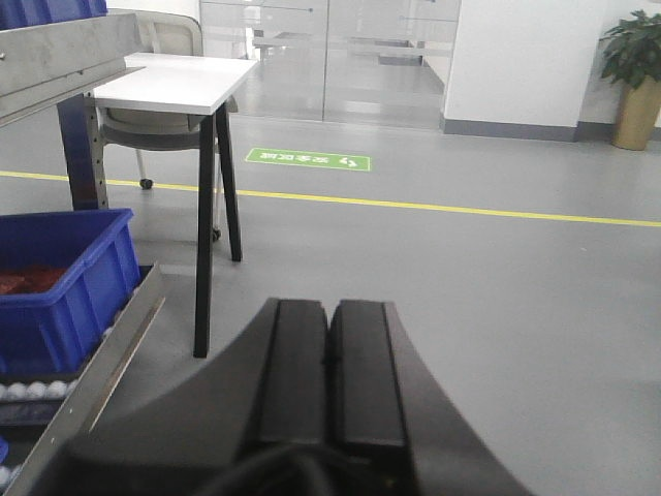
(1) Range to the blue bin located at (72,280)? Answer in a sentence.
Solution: The blue bin located at (72,280) sits 35.6 inches from the camera.
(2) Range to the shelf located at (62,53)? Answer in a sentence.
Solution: The shelf located at (62,53) sits 33.5 inches from the camera.
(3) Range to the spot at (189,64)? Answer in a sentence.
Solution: The spot at (189,64) sits 67.4 inches from the camera.
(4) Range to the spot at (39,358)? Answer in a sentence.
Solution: The spot at (39,358) sits 35.1 inches from the camera.
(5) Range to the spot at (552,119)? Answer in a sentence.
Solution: The spot at (552,119) sits 153.2 inches from the camera.
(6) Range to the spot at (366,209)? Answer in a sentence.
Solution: The spot at (366,209) sits 102.0 inches from the camera.
